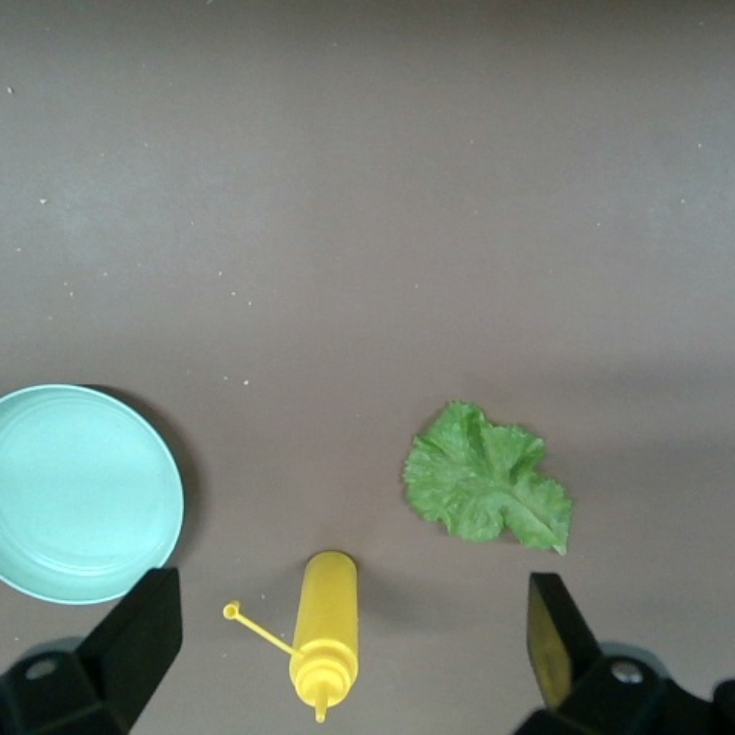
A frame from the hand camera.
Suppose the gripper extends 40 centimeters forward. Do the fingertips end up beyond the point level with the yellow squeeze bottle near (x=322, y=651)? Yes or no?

yes

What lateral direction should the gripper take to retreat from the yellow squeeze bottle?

right

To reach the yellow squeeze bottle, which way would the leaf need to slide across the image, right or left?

left

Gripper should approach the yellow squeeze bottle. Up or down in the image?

down

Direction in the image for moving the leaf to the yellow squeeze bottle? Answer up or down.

down

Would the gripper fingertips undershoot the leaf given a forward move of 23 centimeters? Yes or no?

yes

